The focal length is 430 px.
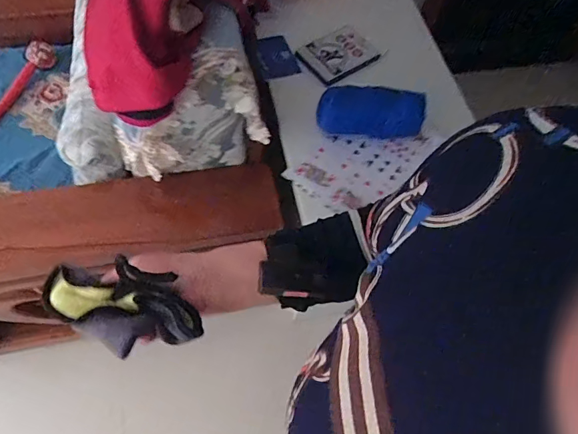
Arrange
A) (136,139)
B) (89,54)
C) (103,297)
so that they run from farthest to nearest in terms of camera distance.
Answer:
(136,139), (89,54), (103,297)

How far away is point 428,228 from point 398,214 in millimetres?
39

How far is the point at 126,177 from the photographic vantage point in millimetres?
1018

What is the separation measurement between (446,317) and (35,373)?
6.126ft

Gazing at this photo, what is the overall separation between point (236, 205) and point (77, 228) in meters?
0.346

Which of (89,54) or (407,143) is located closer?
(89,54)

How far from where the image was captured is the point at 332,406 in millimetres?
290

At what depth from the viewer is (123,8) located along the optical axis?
24.96 inches

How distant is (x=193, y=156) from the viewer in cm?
96.1

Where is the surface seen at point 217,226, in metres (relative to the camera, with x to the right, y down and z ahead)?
(-0.163, 0.022, 0.998)

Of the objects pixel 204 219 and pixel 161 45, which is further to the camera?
pixel 204 219

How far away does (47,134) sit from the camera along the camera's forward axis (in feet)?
3.985

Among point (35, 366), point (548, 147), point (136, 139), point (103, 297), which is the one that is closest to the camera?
point (548, 147)

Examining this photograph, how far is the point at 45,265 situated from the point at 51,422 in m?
1.167

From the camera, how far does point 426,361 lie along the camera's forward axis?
249 mm

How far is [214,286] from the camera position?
1.511ft

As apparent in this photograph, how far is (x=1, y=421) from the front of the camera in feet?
5.456

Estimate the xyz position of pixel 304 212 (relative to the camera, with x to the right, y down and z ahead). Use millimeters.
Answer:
(31, -9, 888)

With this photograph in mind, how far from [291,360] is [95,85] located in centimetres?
142.6

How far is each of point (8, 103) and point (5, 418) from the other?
120.6cm

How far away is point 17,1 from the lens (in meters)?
1.363

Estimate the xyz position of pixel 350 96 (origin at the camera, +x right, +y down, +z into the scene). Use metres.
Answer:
(0.129, -0.255, 0.920)

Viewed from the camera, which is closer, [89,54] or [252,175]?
[89,54]
